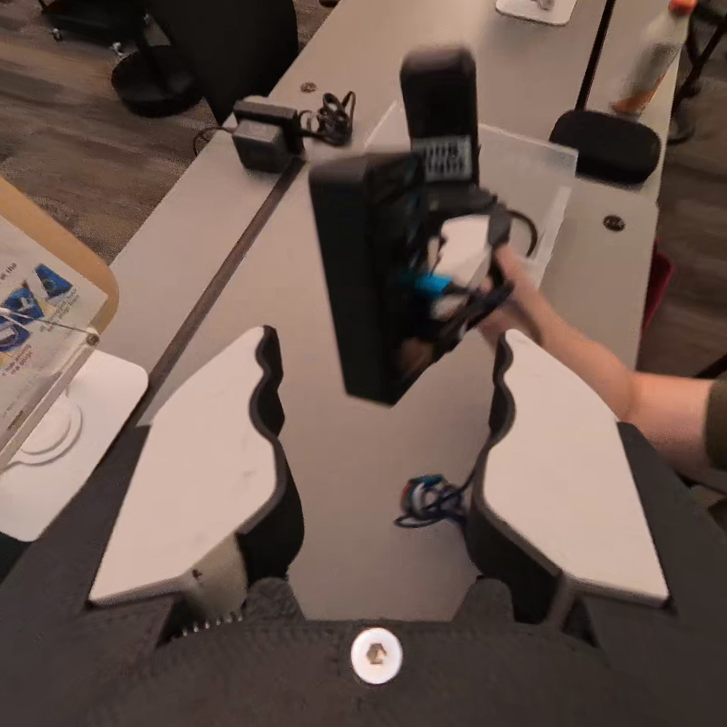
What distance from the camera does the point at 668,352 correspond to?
1.299 meters

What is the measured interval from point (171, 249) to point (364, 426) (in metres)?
0.410

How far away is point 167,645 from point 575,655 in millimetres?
48

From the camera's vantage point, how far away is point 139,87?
1838mm

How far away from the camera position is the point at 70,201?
1695 millimetres

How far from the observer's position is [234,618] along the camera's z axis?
0.072 meters

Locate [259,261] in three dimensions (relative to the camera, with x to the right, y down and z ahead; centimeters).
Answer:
(-15.2, -15.6, 65.2)

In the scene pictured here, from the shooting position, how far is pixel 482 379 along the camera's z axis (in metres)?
0.553

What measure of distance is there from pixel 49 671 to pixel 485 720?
52mm

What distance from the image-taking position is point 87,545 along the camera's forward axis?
0.069m

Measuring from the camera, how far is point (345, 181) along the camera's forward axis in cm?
14.6

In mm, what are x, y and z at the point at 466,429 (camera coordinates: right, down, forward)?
(133, 82, 527)

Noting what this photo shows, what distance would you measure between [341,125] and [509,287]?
60.9 centimetres

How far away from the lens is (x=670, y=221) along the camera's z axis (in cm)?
149.7

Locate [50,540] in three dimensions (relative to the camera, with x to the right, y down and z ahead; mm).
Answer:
(-49, 28, 71)

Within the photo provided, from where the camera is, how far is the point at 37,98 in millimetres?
1948

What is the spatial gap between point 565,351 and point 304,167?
1.808ft
